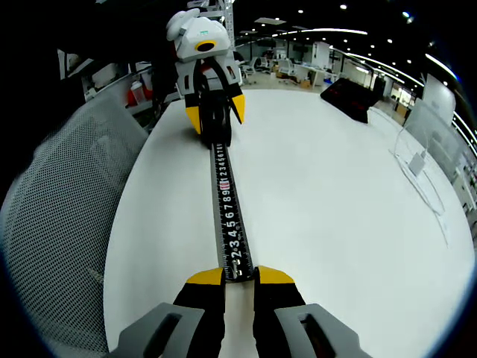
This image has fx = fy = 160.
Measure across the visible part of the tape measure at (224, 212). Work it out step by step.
Real size ≈ 2.7 cm
Endpoints: (214, 215), (239, 210)
Apparent size = sqrt((239 - 214)^2 + (215 - 210)^2) = 25 px
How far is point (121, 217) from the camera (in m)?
0.158
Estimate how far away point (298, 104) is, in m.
0.400
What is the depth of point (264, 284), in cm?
7.9
